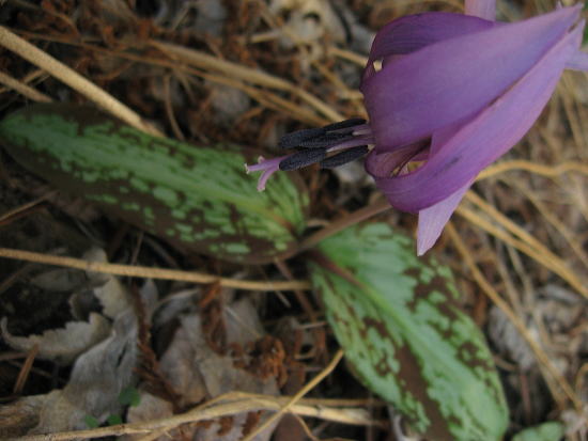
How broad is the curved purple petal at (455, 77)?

1.4 centimetres

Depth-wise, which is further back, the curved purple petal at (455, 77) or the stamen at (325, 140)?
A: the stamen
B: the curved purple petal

A

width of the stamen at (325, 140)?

0.3 centimetres

